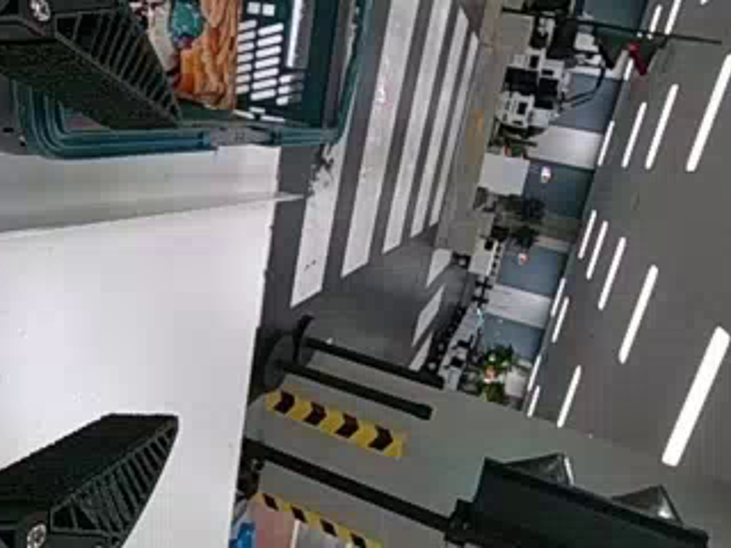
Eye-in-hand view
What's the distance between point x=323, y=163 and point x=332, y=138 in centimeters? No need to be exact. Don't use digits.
Two hundred twenty-nine centimetres

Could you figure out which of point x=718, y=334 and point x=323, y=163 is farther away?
Point x=718, y=334

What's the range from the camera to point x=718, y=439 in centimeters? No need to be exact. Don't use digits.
Three hundred thirty-five centimetres

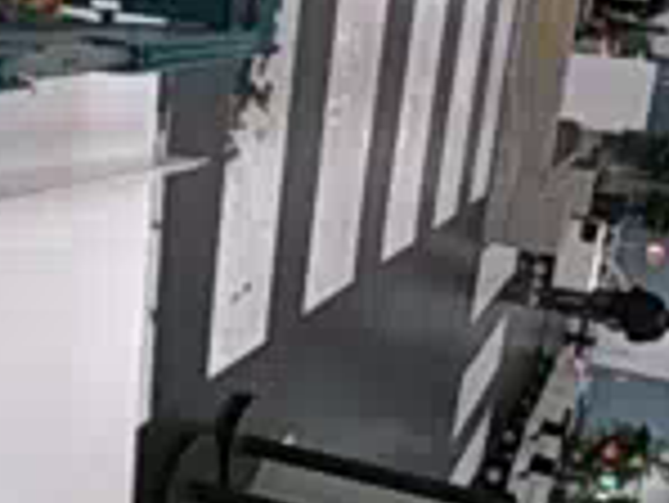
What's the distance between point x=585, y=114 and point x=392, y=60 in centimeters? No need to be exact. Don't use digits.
Five hundred thirty centimetres

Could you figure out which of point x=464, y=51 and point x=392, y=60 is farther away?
Point x=464, y=51

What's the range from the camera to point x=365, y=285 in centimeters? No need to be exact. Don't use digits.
Four hundred seventeen centimetres

